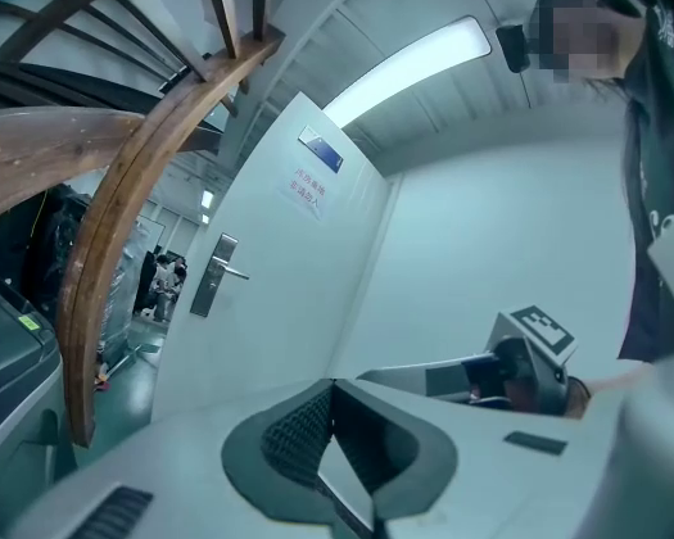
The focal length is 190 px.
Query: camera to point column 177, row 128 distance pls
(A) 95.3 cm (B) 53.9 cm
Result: (B)
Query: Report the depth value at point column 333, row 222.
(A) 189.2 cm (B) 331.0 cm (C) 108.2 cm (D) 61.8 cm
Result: (C)
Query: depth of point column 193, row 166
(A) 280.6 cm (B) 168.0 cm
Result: (A)
